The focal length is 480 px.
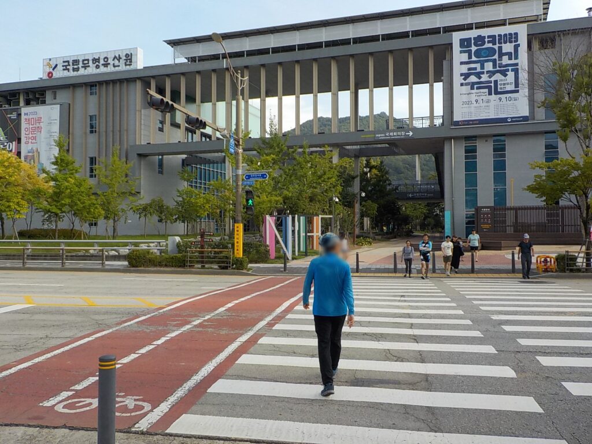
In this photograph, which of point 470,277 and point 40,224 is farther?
point 40,224

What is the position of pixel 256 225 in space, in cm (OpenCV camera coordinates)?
(-256, 21, 3089)

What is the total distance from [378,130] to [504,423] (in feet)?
131

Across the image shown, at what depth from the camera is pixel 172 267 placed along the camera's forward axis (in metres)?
23.2

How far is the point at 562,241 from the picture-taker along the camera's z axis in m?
35.5

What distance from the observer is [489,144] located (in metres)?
41.0

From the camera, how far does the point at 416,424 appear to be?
484 cm

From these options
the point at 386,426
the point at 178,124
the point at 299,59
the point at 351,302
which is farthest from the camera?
the point at 178,124

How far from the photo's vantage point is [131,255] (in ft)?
77.0

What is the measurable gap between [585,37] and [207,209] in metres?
30.1

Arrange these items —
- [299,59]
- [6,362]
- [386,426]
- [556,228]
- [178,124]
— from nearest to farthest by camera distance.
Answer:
[386,426] → [6,362] → [556,228] → [299,59] → [178,124]

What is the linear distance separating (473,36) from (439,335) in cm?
3837

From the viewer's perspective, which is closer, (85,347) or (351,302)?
(351,302)

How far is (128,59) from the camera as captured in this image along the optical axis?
52156 millimetres

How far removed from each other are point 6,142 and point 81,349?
183ft

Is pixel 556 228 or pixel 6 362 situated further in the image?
pixel 556 228

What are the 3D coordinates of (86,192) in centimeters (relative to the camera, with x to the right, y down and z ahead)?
(-1543, -215, 3522)

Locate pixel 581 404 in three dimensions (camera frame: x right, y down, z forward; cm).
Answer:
(316, 202, 528)

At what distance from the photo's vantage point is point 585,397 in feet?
18.1

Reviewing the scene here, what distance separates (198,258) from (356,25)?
32.5m

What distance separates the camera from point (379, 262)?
88.0 ft

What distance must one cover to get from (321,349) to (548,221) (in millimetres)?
37110

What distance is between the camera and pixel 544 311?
11055mm
